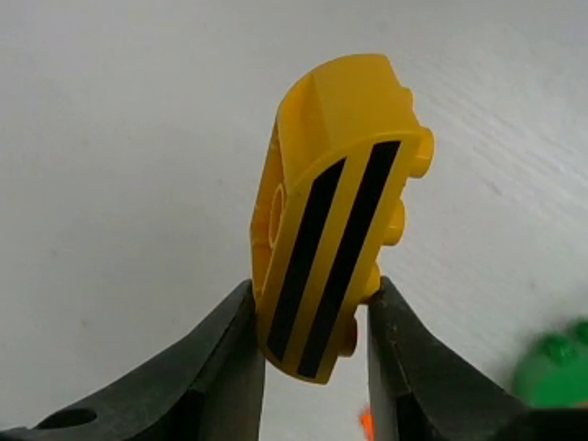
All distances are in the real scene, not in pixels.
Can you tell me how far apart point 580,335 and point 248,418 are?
19.7 cm

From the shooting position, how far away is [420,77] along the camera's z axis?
280 millimetres

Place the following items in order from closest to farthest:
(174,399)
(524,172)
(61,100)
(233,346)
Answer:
(174,399)
(233,346)
(524,172)
(61,100)

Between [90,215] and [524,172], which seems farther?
[90,215]

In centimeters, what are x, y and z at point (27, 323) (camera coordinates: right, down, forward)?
(-12.3, 4.8, 30.8)

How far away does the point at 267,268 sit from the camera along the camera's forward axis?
131mm

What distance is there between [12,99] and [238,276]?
131 mm

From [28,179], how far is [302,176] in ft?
0.758

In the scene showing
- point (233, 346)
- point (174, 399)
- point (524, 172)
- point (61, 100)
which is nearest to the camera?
point (174, 399)

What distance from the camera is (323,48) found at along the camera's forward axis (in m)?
0.284

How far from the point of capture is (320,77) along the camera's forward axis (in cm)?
12.3

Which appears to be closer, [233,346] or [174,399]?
[174,399]

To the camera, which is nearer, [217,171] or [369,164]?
[369,164]

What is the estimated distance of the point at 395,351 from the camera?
0.319 ft

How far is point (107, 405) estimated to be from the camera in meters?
0.081

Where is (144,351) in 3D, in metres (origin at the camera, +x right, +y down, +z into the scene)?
(-0.068, 0.060, 0.302)

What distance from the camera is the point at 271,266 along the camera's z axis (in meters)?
0.121

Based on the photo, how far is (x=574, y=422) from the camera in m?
0.033

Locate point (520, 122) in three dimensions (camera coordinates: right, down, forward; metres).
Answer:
(0.099, -0.043, 0.275)

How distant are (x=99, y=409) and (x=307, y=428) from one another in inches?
9.00

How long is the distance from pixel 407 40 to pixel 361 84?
0.174 m

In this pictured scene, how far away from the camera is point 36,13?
0.981 ft

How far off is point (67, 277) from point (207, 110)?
10.0 centimetres
